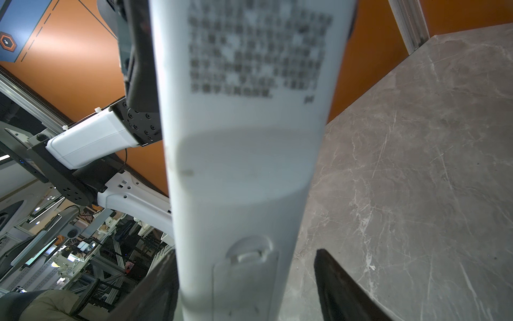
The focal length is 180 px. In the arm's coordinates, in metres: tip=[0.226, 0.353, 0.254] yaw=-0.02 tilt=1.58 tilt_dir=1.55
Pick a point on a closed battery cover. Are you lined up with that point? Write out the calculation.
Closed battery cover: at (246, 280)
Where the gripper would land if it went straight down: below the picture
Error right in the picture ≈ 0.012 m
Error up in the picture ≈ -0.023 m, ignoring height (the point only appears above the landing spot because of the viewpoint)
Picture right, in the arm's axes = (cos(yaw), sin(yaw)) = (cos(-0.02), sin(-0.02)) = (1.000, -0.020)
Picture up, in the arm's axes = (-sin(yaw), cos(yaw)) = (0.020, 1.000)
Move = error right × picture right + error up × picture up = 0.012 × (1.000, -0.020) + (-0.023) × (0.020, 1.000) = (0.012, -0.023) m
Target = tip + move = (0.226, 0.353) + (0.012, -0.023) = (0.238, 0.330) m
Length of the move = √(0.012² + (-0.023)²) = 0.026 m
Lined up (within 0.02 m)? 0.026 ≥ 0.02, so no
